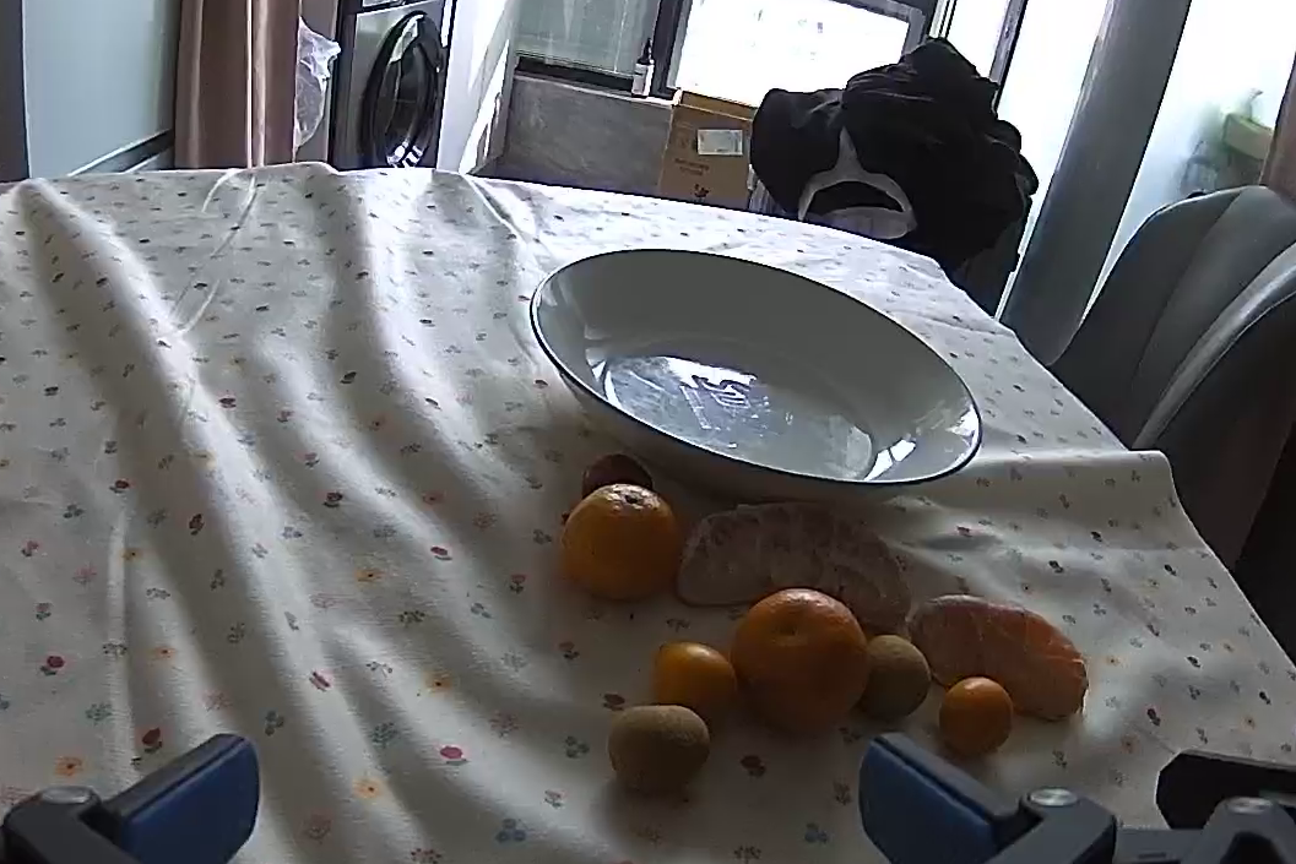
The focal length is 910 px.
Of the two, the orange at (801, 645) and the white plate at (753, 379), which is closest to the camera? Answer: orange
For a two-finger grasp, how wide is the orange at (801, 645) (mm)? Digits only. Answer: 39
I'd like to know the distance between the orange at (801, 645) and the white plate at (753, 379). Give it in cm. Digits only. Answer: 21.1
